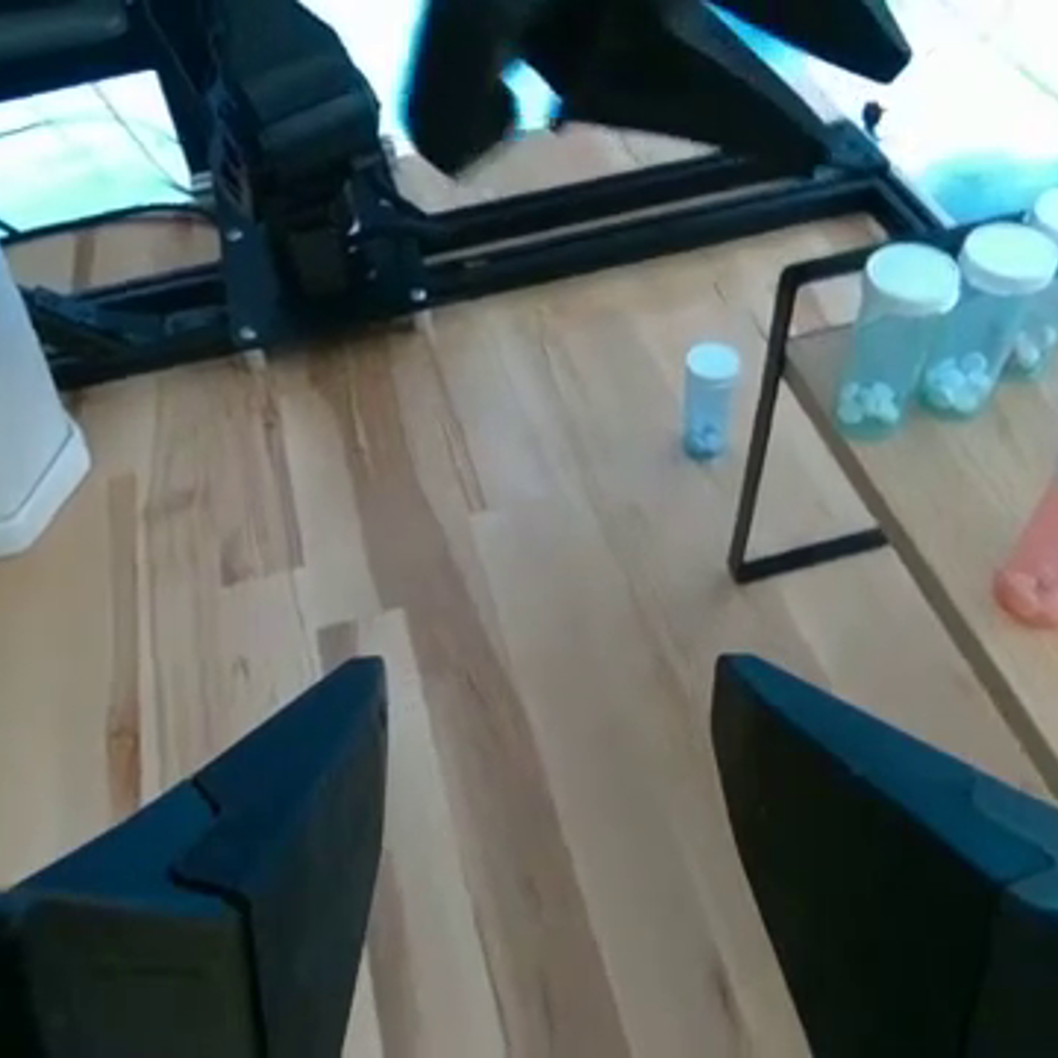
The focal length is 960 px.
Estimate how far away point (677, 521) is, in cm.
48.9
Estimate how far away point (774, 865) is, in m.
0.089
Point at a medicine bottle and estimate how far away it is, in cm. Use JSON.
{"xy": [909, 277], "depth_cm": 27.8}
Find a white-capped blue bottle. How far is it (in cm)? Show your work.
Location: (1006, 254)
Edges: (957, 414), (1020, 225)
Span in the image = √((1020 - 957)² + (414 - 225)²) = 199 px
Actual span ≈ 6.2 cm
Distance from the camera = focal length · actual span / span in the image = 960 · 6.2 / 199 = 29.9 cm
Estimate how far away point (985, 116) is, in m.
2.199
